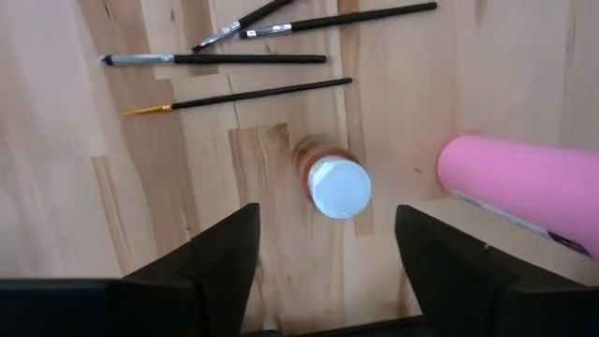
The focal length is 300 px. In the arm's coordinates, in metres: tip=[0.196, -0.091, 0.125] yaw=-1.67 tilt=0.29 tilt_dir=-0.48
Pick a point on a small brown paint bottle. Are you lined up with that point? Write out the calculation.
Small brown paint bottle: at (333, 178)
Spot straight below the gripper: (318, 209)
Gap right in the image ≈ 0.007 m
Gap up in the image ≈ 0.014 m
Image right, in the arm's axes = (cos(yaw), sin(yaw)) = (cos(-1.67), sin(-1.67)) = (-0.099, -0.995)
Image up, in the arm's axes = (-sin(yaw), cos(yaw)) = (0.995, -0.099)
Move = gap right * image right + gap up * image up = 0.007 * (-0.099, -0.995) + 0.014 * (0.995, -0.099) = (0.013, -0.008) m
New position = tip + move = (0.196, -0.091) + (0.013, -0.008) = (0.209, -0.099) m
Distance to move = sqrt(0.013^2 + (-0.008)^2) = 0.015 m
Lined up (within 0.02 m)? 0.015 < 0.02, so yes
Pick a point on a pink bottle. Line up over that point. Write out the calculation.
Pink bottle: at (524, 187)
Spot straight below the gripper: (318, 209)
Gap right in the image ≈ 0.110 m
Gap up in the image ≈ 0.006 m
Image right, in the arm's axes = (cos(yaw), sin(yaw)) = (cos(-1.67), sin(-1.67)) = (-0.099, -0.995)
Image up, in the arm's axes = (-sin(yaw), cos(yaw)) = (0.995, -0.099)
Move = gap right * image right + gap up * image up = 0.110 * (-0.099, -0.995) + 0.006 * (0.995, -0.099) = (-0.005, -0.110) m
New position = tip + move = (0.196, -0.091) + (-0.005, -0.110) = (0.191, -0.201) m
Distance to move = sqrt((-0.005)^2 + (-0.110)^2) = 0.110 m
Lined up before the move (within 0.02 m)? 0.110 >= 0.02, so no
